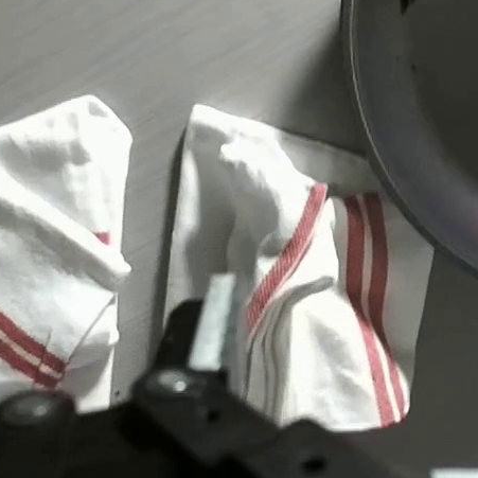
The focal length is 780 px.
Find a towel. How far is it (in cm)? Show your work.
Pixel: (287, 219)
Edges: (170, 253), (425, 293)
Apparent size = √((425 − 170)² + (293 − 253)²) = 258 px
Physical size ≈ 15.5 cm
Distance = focal length × physical size ÷ apparent size = 780 × 15.5 ÷ 258 = 46.9 cm
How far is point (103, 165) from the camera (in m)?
0.45
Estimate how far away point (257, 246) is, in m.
0.46
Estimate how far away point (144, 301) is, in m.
0.48
